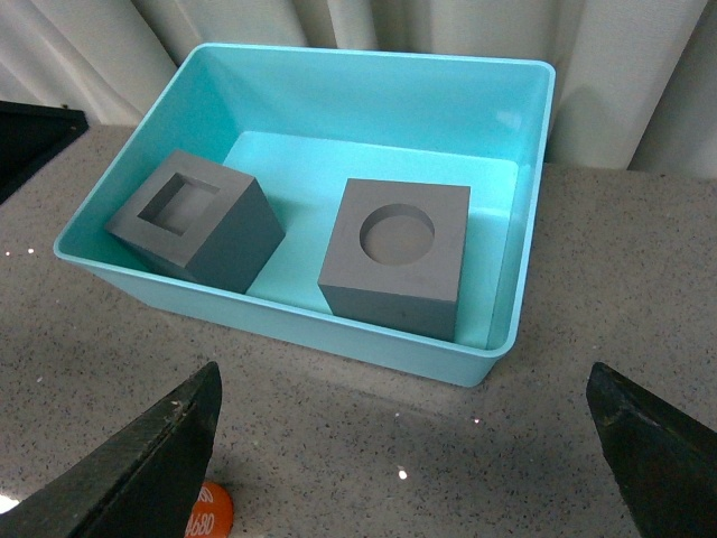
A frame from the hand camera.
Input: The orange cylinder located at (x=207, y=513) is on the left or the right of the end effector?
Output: Left
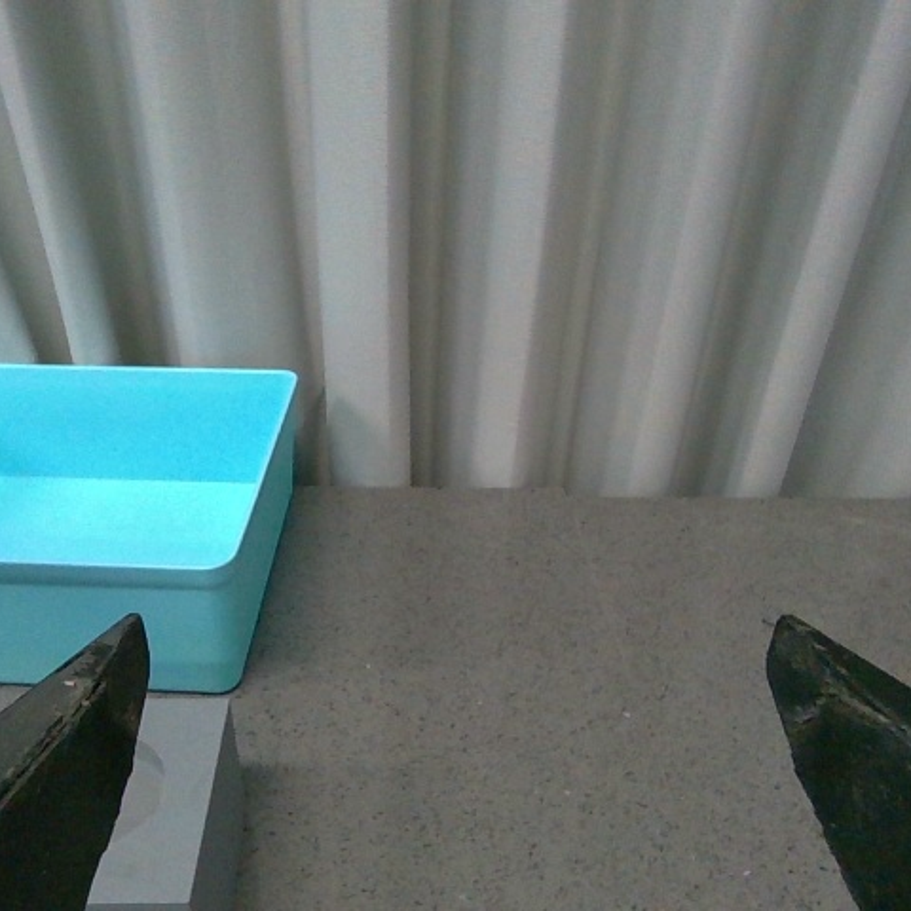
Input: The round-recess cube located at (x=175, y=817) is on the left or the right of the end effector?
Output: Left
